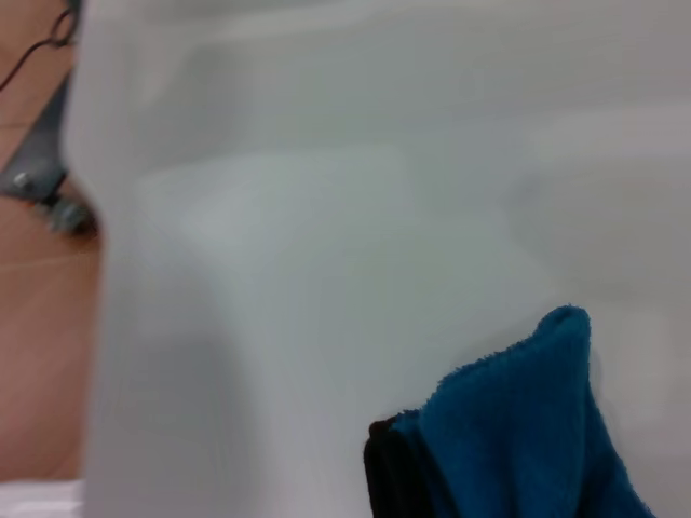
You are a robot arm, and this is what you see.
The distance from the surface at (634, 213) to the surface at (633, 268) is 2 cm.
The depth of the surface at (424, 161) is 27 cm.
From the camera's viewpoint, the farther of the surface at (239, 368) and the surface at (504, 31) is the surface at (504, 31).
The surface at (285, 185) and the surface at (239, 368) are 8 cm apart.
